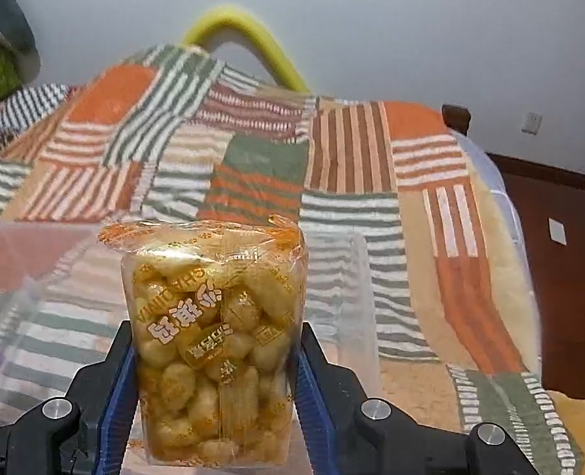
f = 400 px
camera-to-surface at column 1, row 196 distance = 0.47 m
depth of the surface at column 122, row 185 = 0.48 m
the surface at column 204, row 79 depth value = 0.69 m
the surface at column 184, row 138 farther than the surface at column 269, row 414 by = 0.42 m
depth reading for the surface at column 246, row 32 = 1.29 m
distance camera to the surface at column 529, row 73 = 1.27 m
